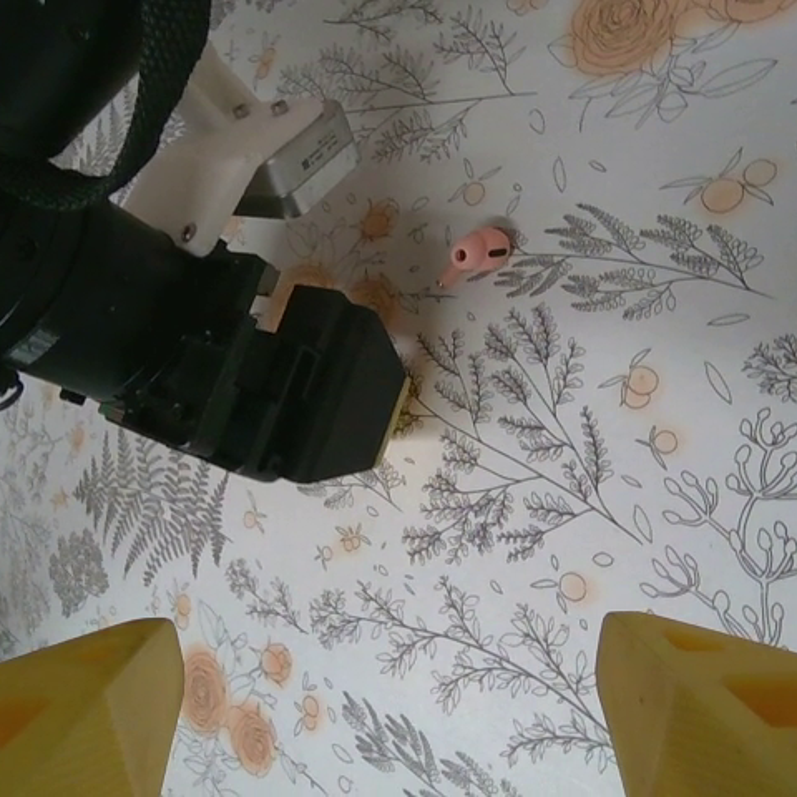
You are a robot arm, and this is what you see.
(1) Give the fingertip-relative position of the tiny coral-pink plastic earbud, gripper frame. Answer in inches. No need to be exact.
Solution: right 1 in; up 1 in; forward 6 in
